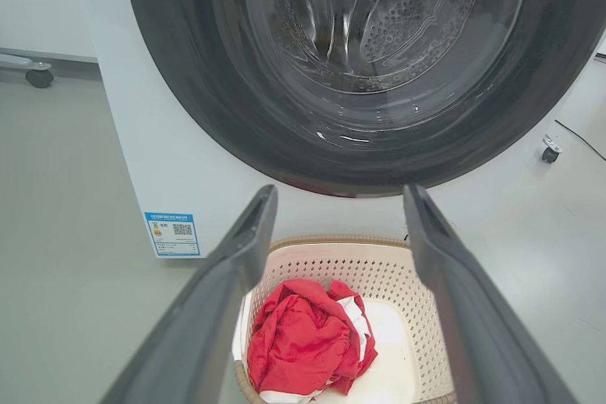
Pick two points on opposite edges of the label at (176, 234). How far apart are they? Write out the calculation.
Actual size ≈ 7.0 cm
Edges: (150, 234), (195, 234)
Apparent size = 195 − 150 = 45 px
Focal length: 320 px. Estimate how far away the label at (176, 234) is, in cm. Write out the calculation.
Depth = focal length × actual size / apparent size = 320 × 7.0 / 45 = 49.8 cm
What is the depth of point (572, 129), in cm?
154.0
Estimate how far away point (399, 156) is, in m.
0.436
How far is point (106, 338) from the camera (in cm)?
45.9
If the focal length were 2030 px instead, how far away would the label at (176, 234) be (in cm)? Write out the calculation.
Depth = focal length × actual size / apparent size = 2030 × 7.0 / 45 = 315.8 cm
